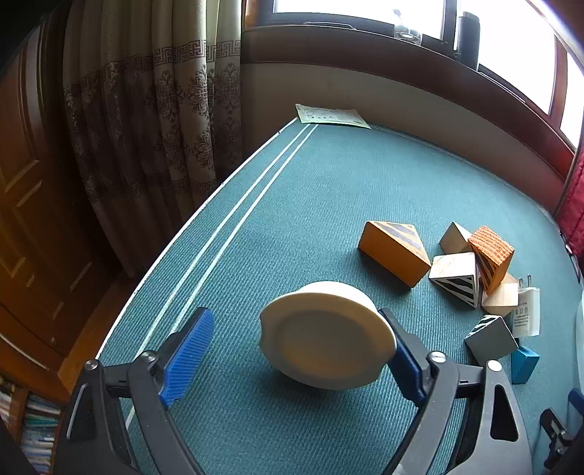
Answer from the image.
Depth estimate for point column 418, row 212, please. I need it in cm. 22.3 centimetres
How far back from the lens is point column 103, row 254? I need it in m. 0.753 metres
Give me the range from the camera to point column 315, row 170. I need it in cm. 25.9 centimetres
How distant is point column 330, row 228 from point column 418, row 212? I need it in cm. 11.4 centimetres
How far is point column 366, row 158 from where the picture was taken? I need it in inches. 11.8 inches
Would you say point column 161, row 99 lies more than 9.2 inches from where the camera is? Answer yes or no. yes
